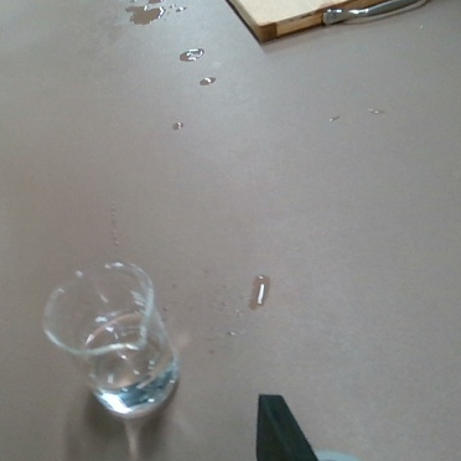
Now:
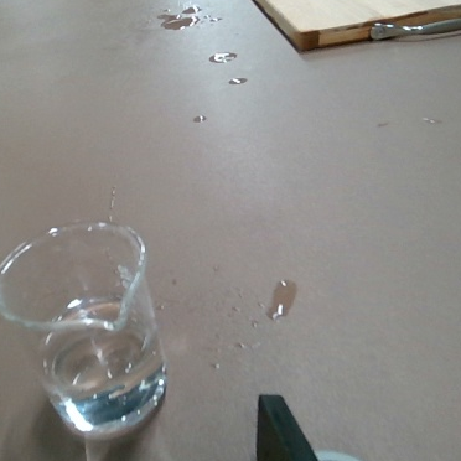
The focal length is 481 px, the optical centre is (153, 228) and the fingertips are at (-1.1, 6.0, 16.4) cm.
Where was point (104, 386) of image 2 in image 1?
[133, 380]
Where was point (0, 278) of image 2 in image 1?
[48, 319]
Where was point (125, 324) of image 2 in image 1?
[145, 343]
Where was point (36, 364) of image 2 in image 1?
[82, 373]
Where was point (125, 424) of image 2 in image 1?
[152, 404]
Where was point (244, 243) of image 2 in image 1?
[226, 245]
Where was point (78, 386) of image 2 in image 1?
[115, 384]
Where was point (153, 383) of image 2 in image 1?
[168, 371]
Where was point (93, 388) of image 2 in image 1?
[126, 384]
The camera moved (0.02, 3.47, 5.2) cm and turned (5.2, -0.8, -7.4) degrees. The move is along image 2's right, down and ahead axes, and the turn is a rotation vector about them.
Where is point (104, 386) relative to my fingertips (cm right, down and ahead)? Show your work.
Match in image 1: (133, 380)
Lens distortion: small
Without the rotation = (133, 380) rotated by (-5.2, 0.8, 7.4) degrees = (116, 426)
Shift in y = 426 - 386 = 40 px
Pixels from centre = 426 - 228 = 198 px
Depth = (focal length * move down - pixels from centre * move ahead) / shift = (481 * 3.47 - 198 * 5.2) / 40 = (1669.07 - 1029.6) / 40 = 639.47 / 40 = 16.0 cm
Right of the camera = (x - centre x) * depth / focal length = (104 - 153) * 16.0 / 481 = -1.6 cm
Down from the camera = (y - centre y) * depth / focal length = (386 - 228) * 16.0 / 481 = 5.3 cm
From the fingertips = (right, down, depth) - fingertips = (-1.6, 5.3, 16.0) - (-1.1, 6.0, 16.4) = (-0.5, -0.7, -0.4) cm
Would closing now pinch that exact spot? yes
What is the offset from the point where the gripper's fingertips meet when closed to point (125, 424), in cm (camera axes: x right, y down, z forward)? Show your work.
Match in image 1: (152, 404)
Lens distortion: small
Without the rotation = (152, 404) rotated by (-5.2, 0.8, 7.4) degrees = (132, 454)
Shift in y = 454 - 424 = 30 px
Pixels from centre = 454 - 228 = 226 px
Depth = (focal length * move down - pixels from centre * move ahead) / shift = (481 * 3.47 - 226 * 5.2) / 30 = (1669.07 - 1175.2) / 30 = 493.87 / 30 = 16.5 cm
Right of the camera = (x - centre x) * depth / focal length = (125 - 153) * 16.5 / 481 = -1.0 cm
Down from the camera = (y - centre y) * depth / focal length = (424 - 228) * 16.5 / 481 = 6.7 cm
From the fingertips = (right, down, depth) - fingertips = (-1.0, 6.7, 16.5) - (-1.1, 6.0, 16.4) = (0.1, 0.7, 0.1) cm
Would closing now pinch that exact spot? yes
